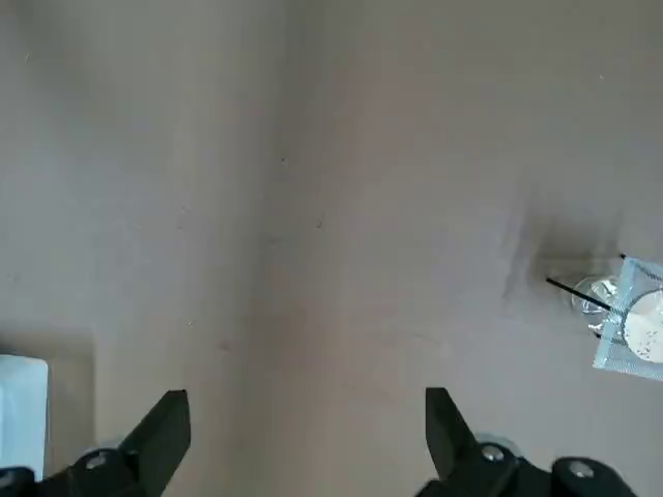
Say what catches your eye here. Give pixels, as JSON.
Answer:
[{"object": "clear glass vessel", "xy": [595, 292]}]

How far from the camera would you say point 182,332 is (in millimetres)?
591

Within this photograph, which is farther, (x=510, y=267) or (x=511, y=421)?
(x=511, y=421)

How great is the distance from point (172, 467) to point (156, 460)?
1.1 cm

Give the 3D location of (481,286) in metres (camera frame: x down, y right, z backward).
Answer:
(0.051, 0.209, -0.564)

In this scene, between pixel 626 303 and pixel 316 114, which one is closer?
pixel 626 303

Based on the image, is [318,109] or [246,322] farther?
[246,322]

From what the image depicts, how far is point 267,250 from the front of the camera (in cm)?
56.7

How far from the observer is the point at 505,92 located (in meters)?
0.520

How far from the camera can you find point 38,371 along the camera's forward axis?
603 mm

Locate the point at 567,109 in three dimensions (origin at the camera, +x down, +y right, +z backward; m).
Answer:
(-0.185, 0.307, -0.520)

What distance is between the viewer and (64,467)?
2.073 ft

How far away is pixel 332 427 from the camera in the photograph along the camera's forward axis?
1.994 ft

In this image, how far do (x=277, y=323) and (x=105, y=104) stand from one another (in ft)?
1.262

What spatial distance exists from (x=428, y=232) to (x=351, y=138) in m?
0.166

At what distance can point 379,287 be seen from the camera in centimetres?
57.0

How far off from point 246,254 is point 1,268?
1.199 ft

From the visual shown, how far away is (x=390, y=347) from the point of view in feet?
1.917
